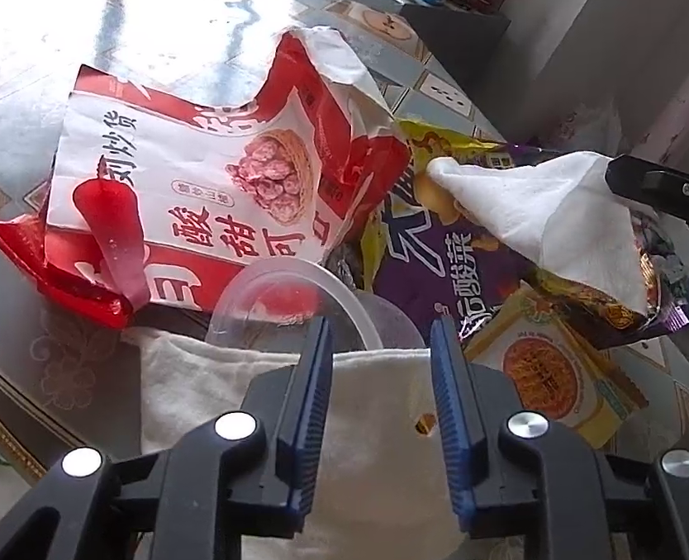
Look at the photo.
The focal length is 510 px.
Q1. Work out how far the spot at pixel x=262, y=553 is from the camera's viewpoint. I need it in cm. Leave out the unit.
A1. 14.4

Q2. Which has the larger distance to the camera, the spot at pixel x=642, y=523 or the spot at pixel x=615, y=30?
A2. spot at pixel x=615, y=30

Q3. Tell me the distance from the camera to the spot at pixel x=482, y=391. I need it in cm. Leave out the unit.
A3. 9.3

Q4. Compute the depth of the spot at pixel x=142, y=220 in camera coordinates. I need it in cm. Leave out the unit.
A4. 21.6

Q5. How far is the spot at pixel x=207, y=305 from where the picture was taken? I need it in cm. Leave out the unit.
A5. 21.1

